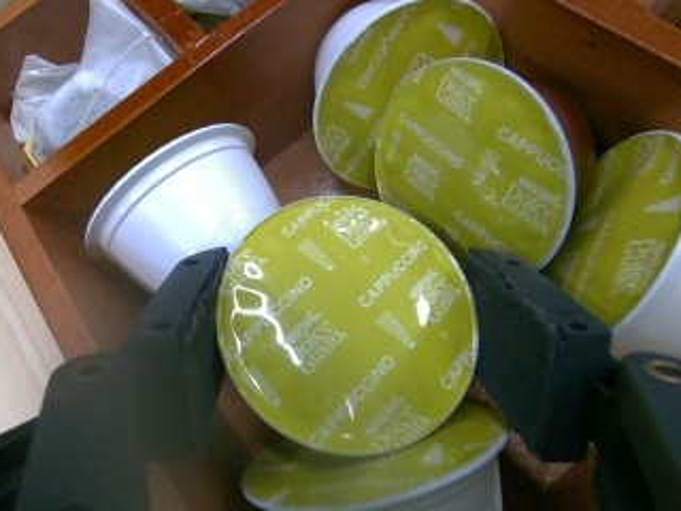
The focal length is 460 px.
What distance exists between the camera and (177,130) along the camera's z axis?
11.9 centimetres

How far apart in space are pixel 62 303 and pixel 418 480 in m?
0.08

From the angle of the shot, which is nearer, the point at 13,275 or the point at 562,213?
the point at 562,213

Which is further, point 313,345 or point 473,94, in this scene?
point 473,94

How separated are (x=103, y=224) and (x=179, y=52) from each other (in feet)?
0.16

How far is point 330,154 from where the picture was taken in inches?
4.98

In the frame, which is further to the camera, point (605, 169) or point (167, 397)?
point (605, 169)

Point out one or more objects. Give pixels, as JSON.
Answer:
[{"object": "cappuccino capsule", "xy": [345, 320]}]

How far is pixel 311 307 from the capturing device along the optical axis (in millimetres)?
79

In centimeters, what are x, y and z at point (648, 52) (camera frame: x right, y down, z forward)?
(6.0, -4.0, 9.4)

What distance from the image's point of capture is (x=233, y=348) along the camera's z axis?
0.257 feet

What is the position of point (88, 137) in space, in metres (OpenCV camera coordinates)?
(-0.061, -0.029, 0.107)

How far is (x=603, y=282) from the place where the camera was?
0.280 feet

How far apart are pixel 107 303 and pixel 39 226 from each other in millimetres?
24

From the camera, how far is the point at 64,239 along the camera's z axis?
111 mm

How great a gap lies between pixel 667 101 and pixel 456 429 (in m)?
0.08

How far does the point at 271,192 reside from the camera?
114mm

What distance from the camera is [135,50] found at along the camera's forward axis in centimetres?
12.4
